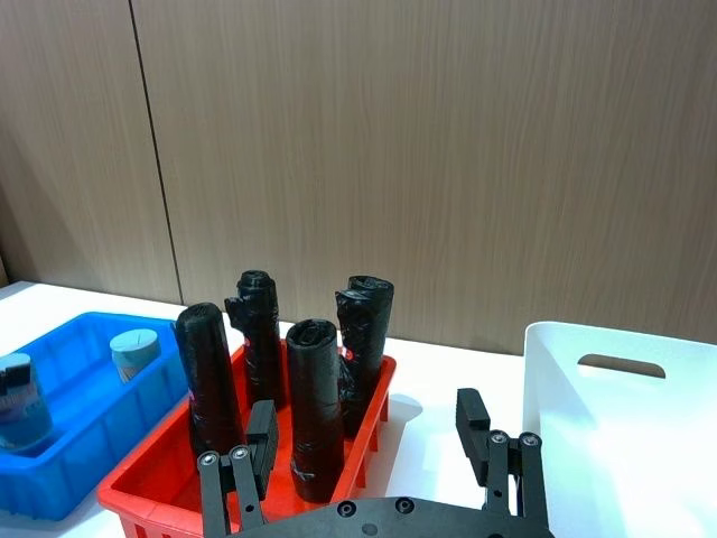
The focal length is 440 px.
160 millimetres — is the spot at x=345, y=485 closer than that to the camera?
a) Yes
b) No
b)
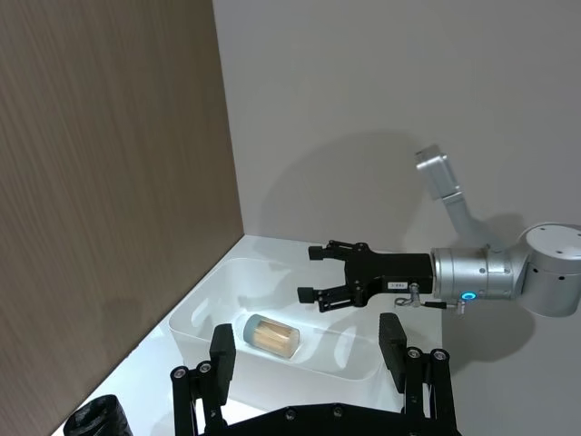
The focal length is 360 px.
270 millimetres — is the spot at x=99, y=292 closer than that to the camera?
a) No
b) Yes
a)
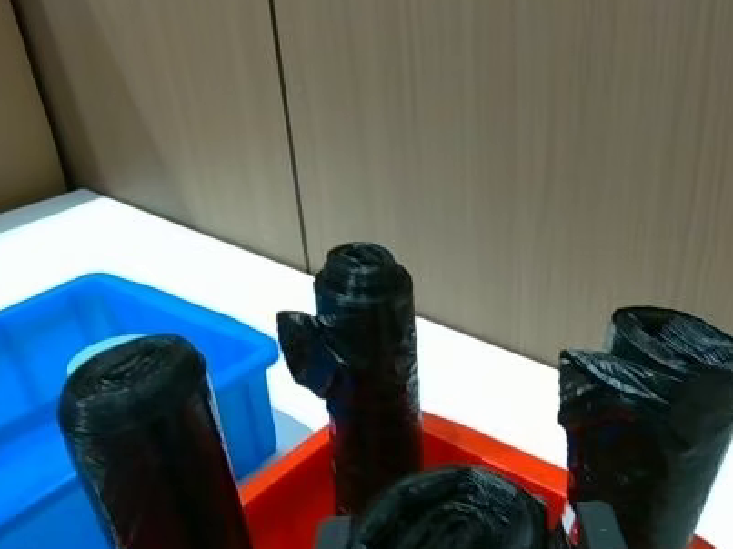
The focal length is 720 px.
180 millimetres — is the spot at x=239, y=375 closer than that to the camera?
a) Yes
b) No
b)
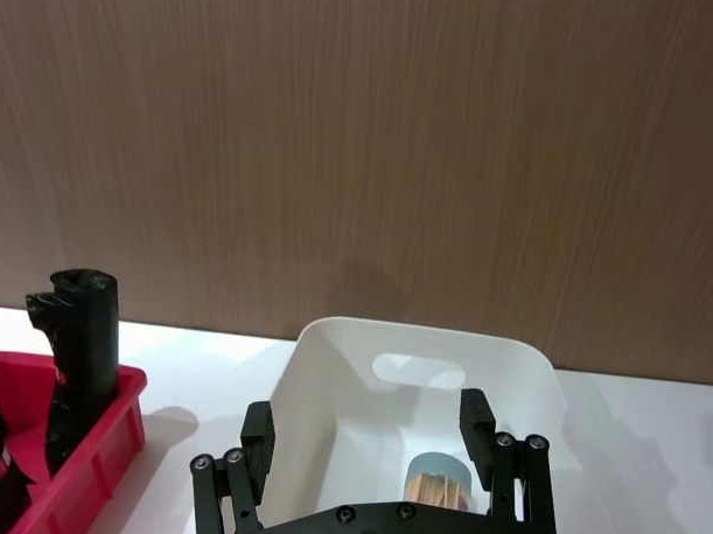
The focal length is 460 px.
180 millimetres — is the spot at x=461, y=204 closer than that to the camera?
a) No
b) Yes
a)
